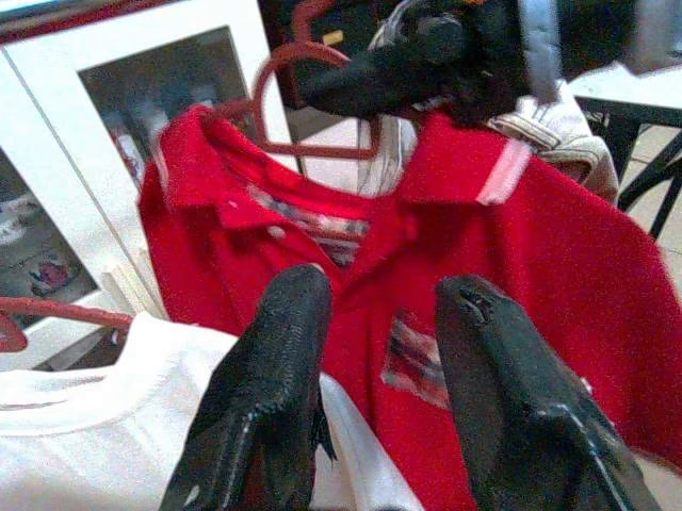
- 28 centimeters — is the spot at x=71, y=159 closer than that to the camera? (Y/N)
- N
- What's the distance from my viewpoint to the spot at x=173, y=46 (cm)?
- around 65.9 centimeters
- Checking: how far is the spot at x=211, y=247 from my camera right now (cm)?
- around 32.0 centimeters
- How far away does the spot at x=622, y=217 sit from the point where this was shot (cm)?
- around 21.3 centimeters
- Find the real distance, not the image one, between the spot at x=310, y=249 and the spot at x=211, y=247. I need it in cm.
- around 7.8 centimeters
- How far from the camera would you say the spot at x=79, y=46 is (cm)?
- around 56.4 centimeters
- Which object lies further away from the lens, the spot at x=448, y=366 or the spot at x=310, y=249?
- the spot at x=310, y=249
